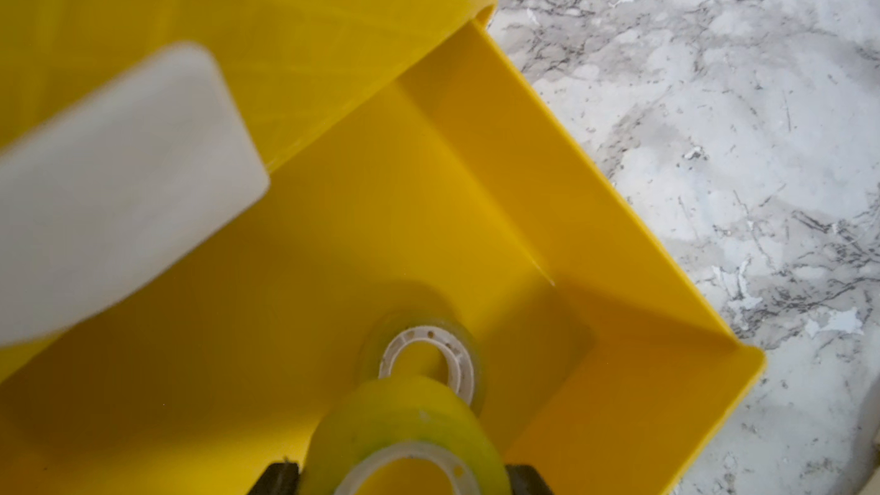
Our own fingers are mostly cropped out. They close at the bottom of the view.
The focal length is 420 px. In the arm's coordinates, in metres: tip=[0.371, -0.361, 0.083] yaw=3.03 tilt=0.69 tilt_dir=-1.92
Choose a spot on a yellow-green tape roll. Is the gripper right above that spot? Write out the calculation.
Yellow-green tape roll: at (394, 409)
Going straight down, the gripper lands at: (365, 427)
Gap right in the image ≈ -0.004 m
Gap up in the image ≈ 0.019 m
Image right, in the arm's axes = (cos(yaw), sin(yaw)) = (cos(3.03), sin(3.03)) = (-0.994, 0.111)
Image up, in the arm's axes = (-sin(yaw), cos(yaw)) = (-0.111, -0.994)
Move = gap right × image right + gap up × image up = -0.004 × (-0.994, 0.111) + 0.019 × (-0.111, -0.994) = (0.002, -0.019) m
New position = tip + move = (0.371, -0.361) + (0.002, -0.019) = (0.373, -0.380) m
Length of the move = √(0.002² + (-0.019)²) = 0.019 m
Lined up (within 0.02 m)? 0.019 < 0.02, so yes
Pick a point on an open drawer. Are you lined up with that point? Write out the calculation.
Open drawer: at (601, 229)
Going straight down, the gripper lands at: (365, 427)
Gap right in the image ≈ 0.070 m
Gap up in the image ≈ 0.062 m
Image right, in the arm's axes = (cos(yaw), sin(yaw)) = (cos(3.03), sin(3.03)) = (-0.994, 0.111)
Image up, in the arm's axes = (-sin(yaw), cos(yaw)) = (-0.111, -0.994)
Move = gap right × image right + gap up × image up = 0.070 × (-0.994, 0.111) + 0.062 × (-0.111, -0.994) = (-0.076, -0.054) m
New position = tip + move = (0.371, -0.361) + (-0.076, -0.054) = (0.295, -0.415) m
Length of the move = √((-0.076)² + (-0.054)²) = 0.093 m
Lined up (within 0.02 m)? 0.093 ≥ 0.02, so no
